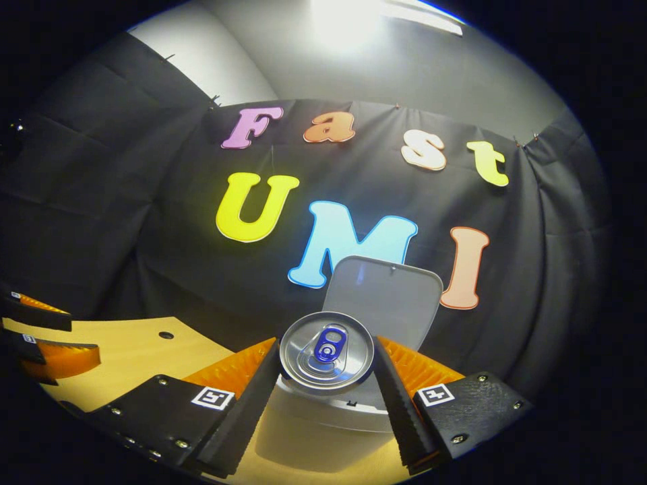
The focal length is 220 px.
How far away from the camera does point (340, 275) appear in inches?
12.90

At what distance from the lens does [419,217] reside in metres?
0.606

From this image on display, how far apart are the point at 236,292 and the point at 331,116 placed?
2.864 ft

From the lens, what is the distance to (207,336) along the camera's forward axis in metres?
0.631

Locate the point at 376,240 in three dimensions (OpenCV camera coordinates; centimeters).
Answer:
(15.0, -0.6, 59.8)

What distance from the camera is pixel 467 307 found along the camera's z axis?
521 mm

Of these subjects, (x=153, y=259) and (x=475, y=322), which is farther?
(x=153, y=259)

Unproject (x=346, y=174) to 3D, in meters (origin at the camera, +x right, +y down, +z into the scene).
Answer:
(0.075, -0.261, 0.686)

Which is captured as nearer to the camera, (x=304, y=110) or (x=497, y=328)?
(x=497, y=328)

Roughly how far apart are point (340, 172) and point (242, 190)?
0.354m

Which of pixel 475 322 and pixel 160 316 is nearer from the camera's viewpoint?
pixel 475 322

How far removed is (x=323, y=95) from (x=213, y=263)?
144.3cm

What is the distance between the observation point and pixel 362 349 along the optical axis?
0.130 meters

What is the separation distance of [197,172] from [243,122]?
0.343 m

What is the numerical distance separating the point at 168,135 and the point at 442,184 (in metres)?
1.234

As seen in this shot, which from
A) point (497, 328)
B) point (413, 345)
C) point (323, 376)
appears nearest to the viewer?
point (323, 376)

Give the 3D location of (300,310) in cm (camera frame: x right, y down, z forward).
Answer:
(-6.6, 22.2, 59.3)

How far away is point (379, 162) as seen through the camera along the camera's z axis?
0.681m

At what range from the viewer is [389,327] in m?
0.308

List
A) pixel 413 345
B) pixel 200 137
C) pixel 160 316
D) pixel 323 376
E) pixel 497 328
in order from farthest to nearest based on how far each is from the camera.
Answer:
1. pixel 200 137
2. pixel 160 316
3. pixel 497 328
4. pixel 413 345
5. pixel 323 376

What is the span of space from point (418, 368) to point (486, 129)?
1.171 meters

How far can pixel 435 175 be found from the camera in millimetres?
636

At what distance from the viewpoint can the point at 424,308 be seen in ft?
0.981
